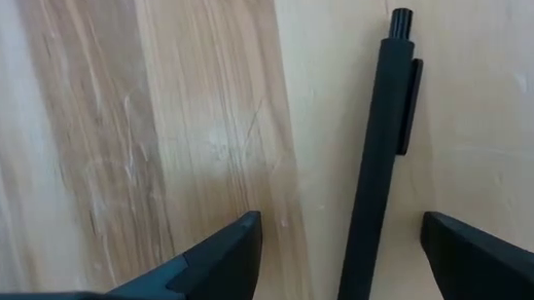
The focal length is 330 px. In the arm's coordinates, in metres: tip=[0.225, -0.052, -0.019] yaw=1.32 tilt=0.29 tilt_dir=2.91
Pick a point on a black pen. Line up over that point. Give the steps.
Black pen: pixel (375, 176)
Going straight down, the gripper lands at: (341, 226)
Gap right in the image ≈ 0.009 m
Gap up in the image ≈ 0.018 m
Image right, in the arm's axes = (cos(yaw), sin(yaw)) = (cos(1.32), sin(1.32)) = (0.248, 0.969)
Image up, in the arm's axes = (-sin(yaw), cos(yaw)) = (-0.969, 0.248)
Move = gap right * image right + gap up * image up = 0.009 * (0.248, 0.969) + 0.018 * (-0.969, 0.248) = (-0.015, 0.013) m
New position = tip + move = (0.225, -0.052) + (-0.015, 0.013) = (0.210, -0.039) m
Length of the move = sqrt((-0.015)^2 + 0.013^2) = 0.01985 m
Lined up to begin with (within 0.02 m)? 0.01985 < 0.02, so yes
